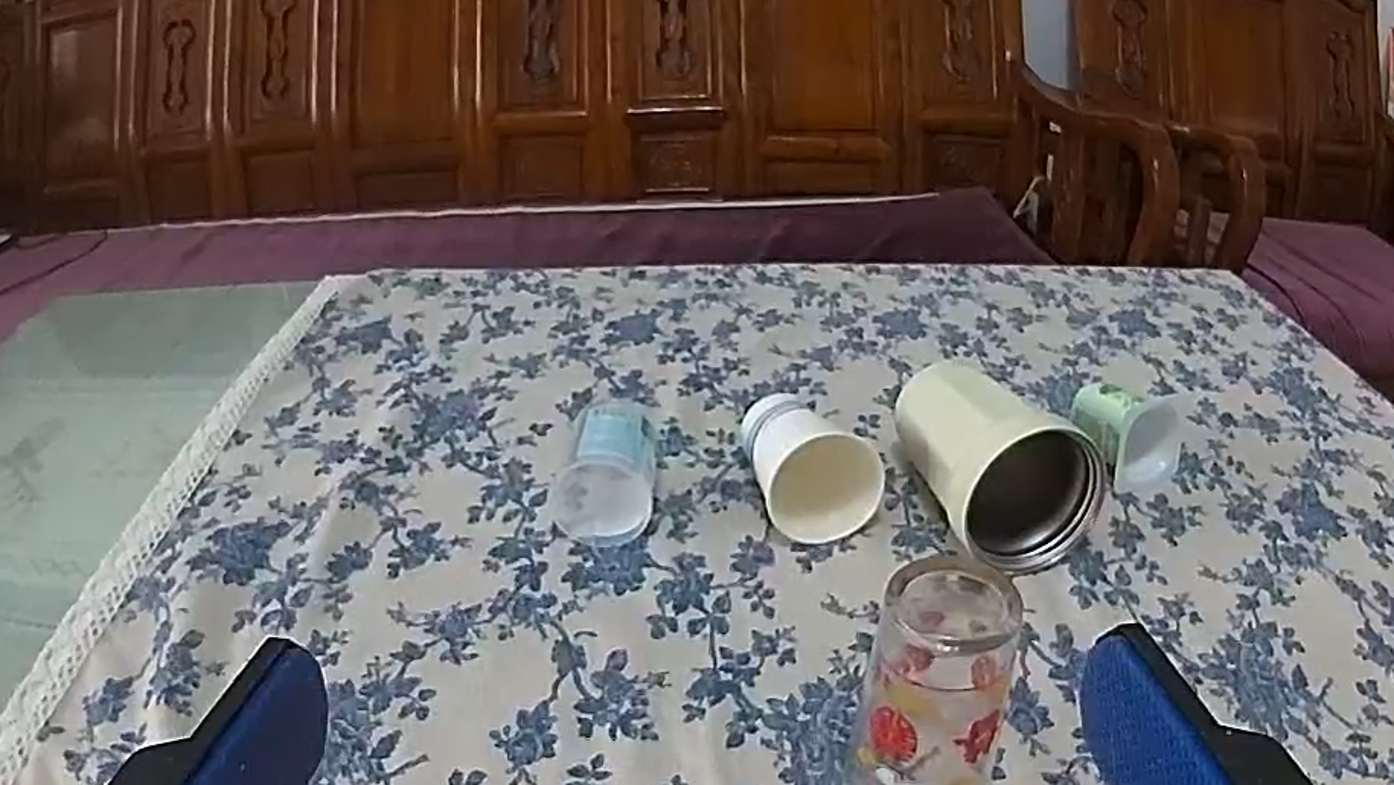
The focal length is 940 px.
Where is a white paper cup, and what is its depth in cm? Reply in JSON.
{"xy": [823, 479], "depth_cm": 52.9}
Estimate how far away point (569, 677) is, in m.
0.442
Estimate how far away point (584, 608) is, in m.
0.487
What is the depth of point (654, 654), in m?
0.457
